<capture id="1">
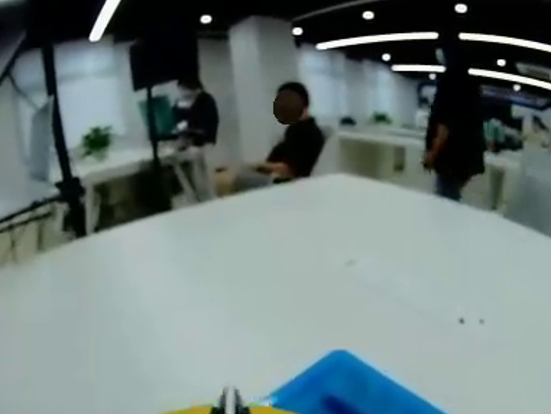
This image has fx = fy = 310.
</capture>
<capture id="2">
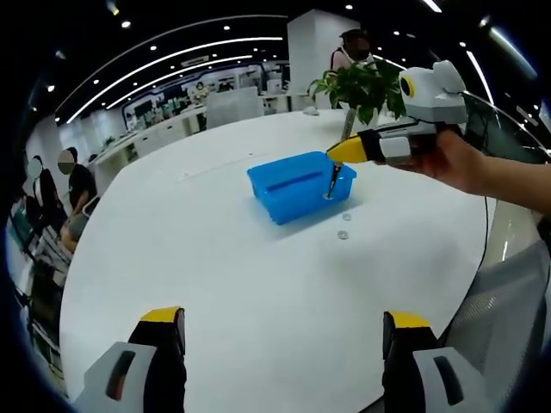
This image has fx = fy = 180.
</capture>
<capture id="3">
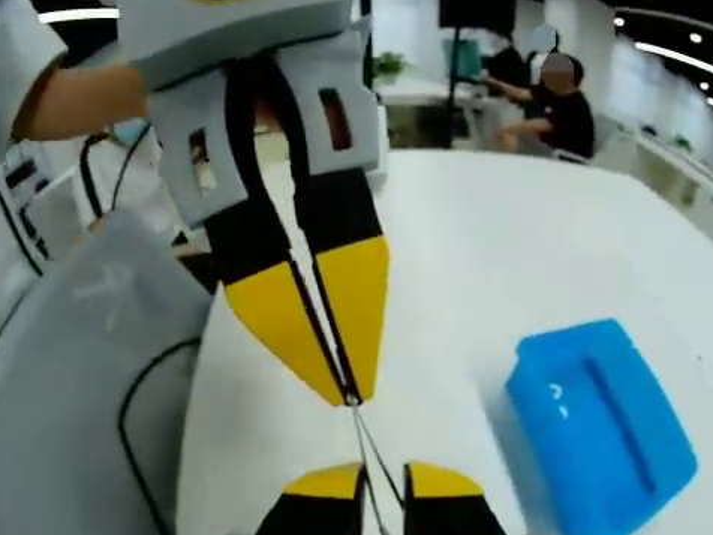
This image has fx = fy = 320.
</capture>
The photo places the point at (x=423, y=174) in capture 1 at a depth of 2.19 metres.
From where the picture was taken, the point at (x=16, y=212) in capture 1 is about 0.55 metres away.
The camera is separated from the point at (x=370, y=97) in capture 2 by 0.44 metres.
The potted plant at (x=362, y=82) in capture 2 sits 0.42 metres from the camera.
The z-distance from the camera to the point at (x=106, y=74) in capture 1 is 3.34 metres.
